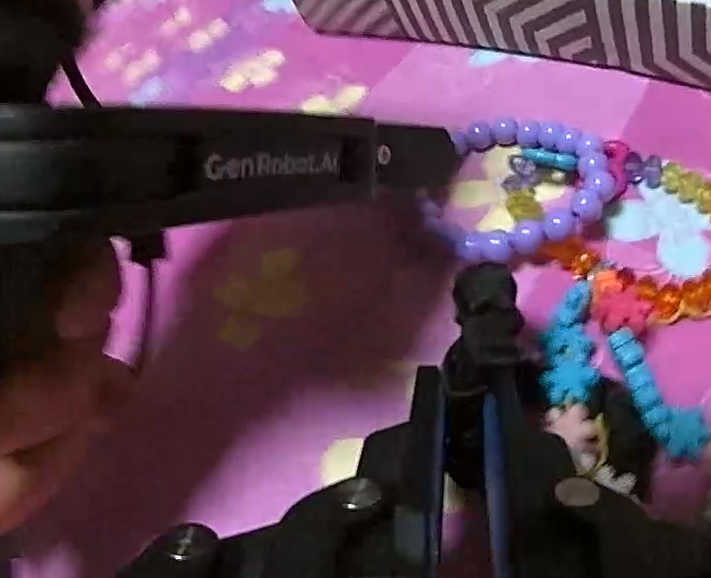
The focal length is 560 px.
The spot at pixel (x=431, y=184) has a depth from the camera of 17.4 centimeters.
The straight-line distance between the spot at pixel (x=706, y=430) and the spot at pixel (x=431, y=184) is 11.2 centimeters.
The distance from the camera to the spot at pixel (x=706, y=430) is 9.6 centimeters.
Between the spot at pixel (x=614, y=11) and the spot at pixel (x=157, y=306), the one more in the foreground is the spot at pixel (x=614, y=11).
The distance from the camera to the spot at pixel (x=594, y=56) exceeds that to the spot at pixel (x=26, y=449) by 7.1 centimeters.
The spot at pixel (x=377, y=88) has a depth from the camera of 24.0 centimeters.
